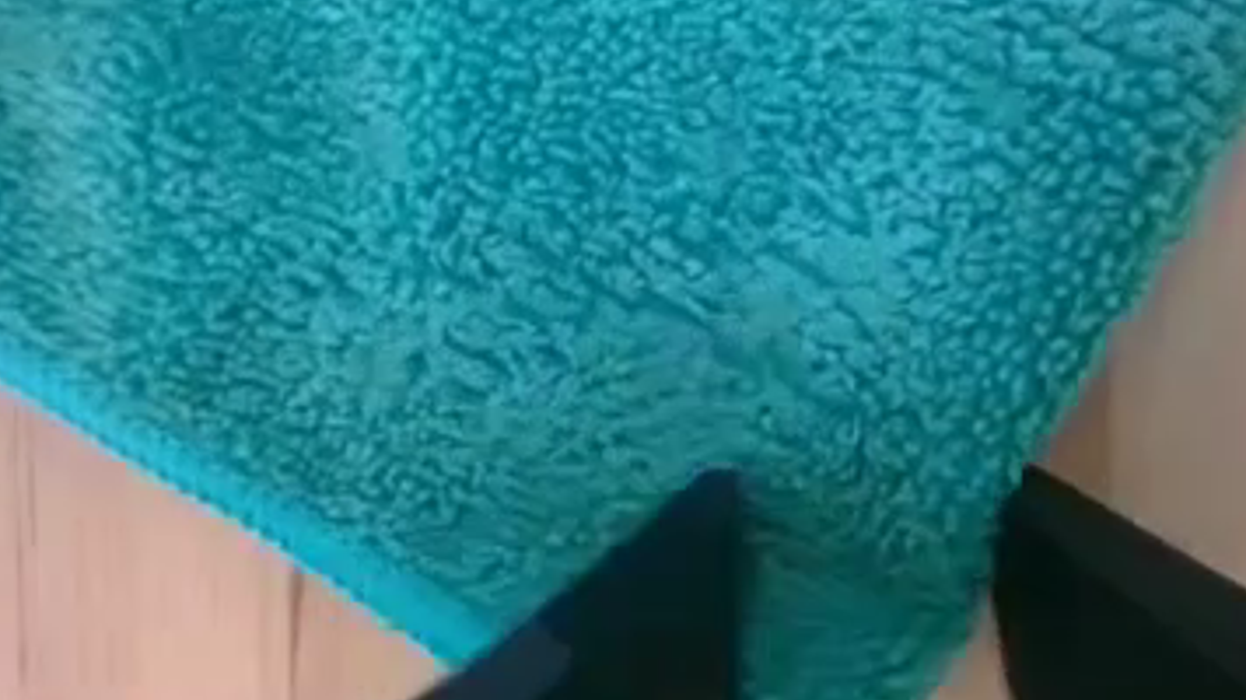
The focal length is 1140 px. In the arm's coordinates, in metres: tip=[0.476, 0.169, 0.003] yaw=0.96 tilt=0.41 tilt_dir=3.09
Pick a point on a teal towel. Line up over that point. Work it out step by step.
Teal towel: pixel (512, 92)
Where the gripper would land: (858, 517)
Error right in the image ≈ -0.031 m
Error up in the image ≈ 0.041 m
Image right, in the arm's axes = (cos(yaw), sin(yaw)) = (cos(0.96), sin(0.96)) = (0.574, 0.819)
Image up, in the arm's axes = (-sin(yaw), cos(yaw)) = (-0.819, 0.574)
Move = error right × image right + error up × image up = -0.031 × (0.574, 0.819) + 0.041 × (-0.819, 0.574) = (-0.051, -0.002) m
New position = tip + move = (0.476, 0.169) + (-0.051, -0.002) = (0.425, 0.167) m
Length of the move = √((-0.051)² + (-0.002)²) = 0.051 m
Lined up before moving (within 0.02 m)? 0.051 ≥ 0.02, so no
